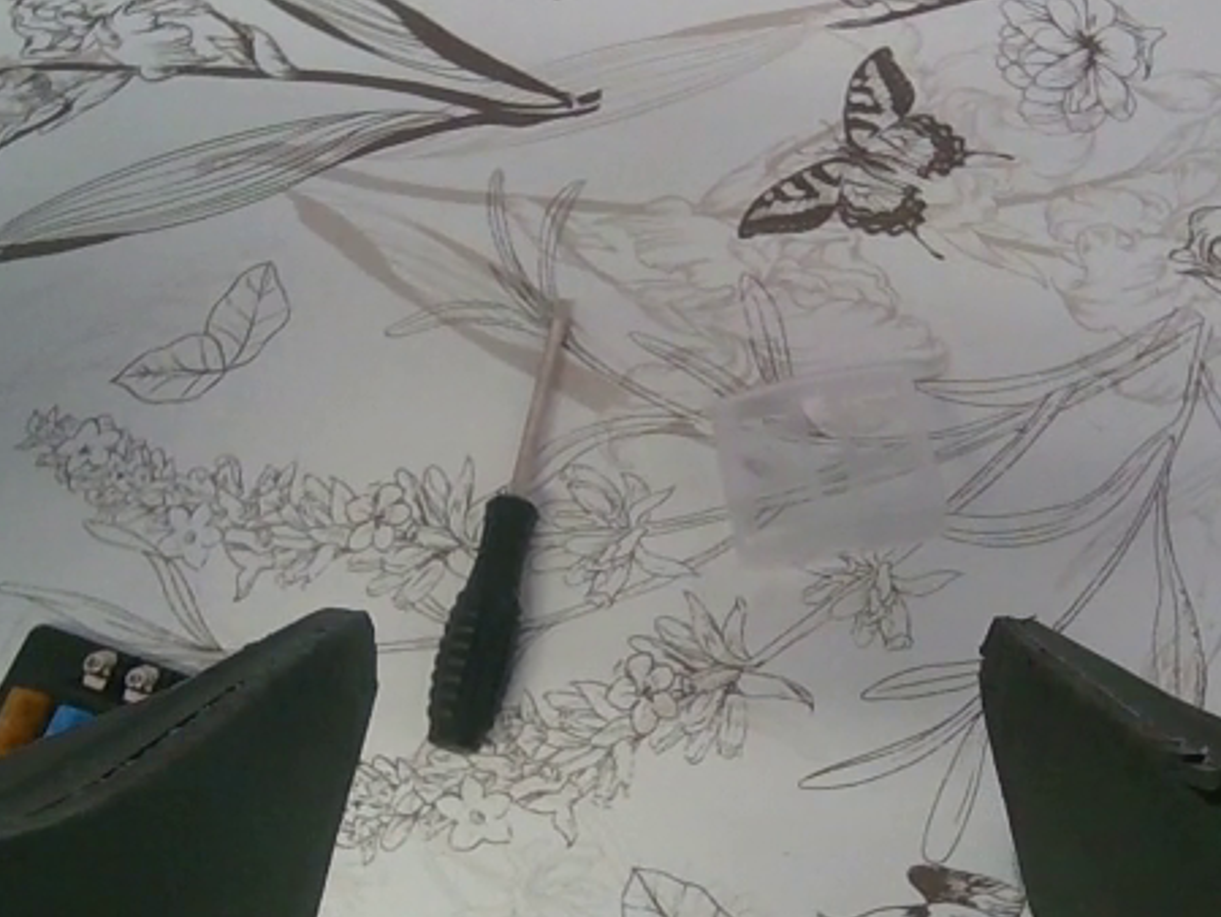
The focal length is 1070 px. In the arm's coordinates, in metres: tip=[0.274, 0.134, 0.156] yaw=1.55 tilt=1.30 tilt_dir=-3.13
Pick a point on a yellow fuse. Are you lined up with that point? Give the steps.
Yellow fuse: pixel (23, 714)
Going straight down, the gripper lands at: (742, 803)
Gap right in the picture ≈ -0.191 m
Gap up in the picture ≈ 0.022 m
Picture right, in the arm's axes = (cos(yaw), sin(yaw)) = (cos(1.55), sin(1.55)) = (0.021, 1.000)
Picture up, in the arm's axes = (-sin(yaw), cos(yaw)) = (-1.000, 0.021)
Move = gap right × picture right + gap up × picture up = -0.191 × (0.021, 1.000) + 0.022 × (-1.000, 0.021) = (-0.026, -0.191) m
Goal = tip + move = (0.274, 0.134) + (-0.026, -0.191) = (0.248, -0.057) m
Distance to move = √((-0.026)² + (-0.191)²) = 0.193 m
Lined up (within 0.02 m)? 0.193 ≥ 0.02, so no
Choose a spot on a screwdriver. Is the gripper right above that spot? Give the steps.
Screwdriver: pixel (476, 655)
Going straight down, the gripper lands at: (742, 803)
Gap right in the picture ≈ -0.070 m
Gap up in the picture ≈ 0.038 m
Picture right, in the arm's axes = (cos(yaw), sin(yaw)) = (cos(1.55), sin(1.55)) = (0.021, 1.000)
Picture up, in the arm's axes = (-sin(yaw), cos(yaw)) = (-1.000, 0.021)
Move = gap right × picture right + gap up × picture up = -0.070 × (0.021, 1.000) + 0.038 × (-1.000, 0.021) = (-0.039, -0.069) m
Goal = tip + move = (0.274, 0.134) + (-0.039, -0.069) = (0.235, 0.065) m
Distance to move = √((-0.039)² + (-0.069)²) = 0.079 m
Lined up (within 0.02 m)? 0.079 ≥ 0.02, so no
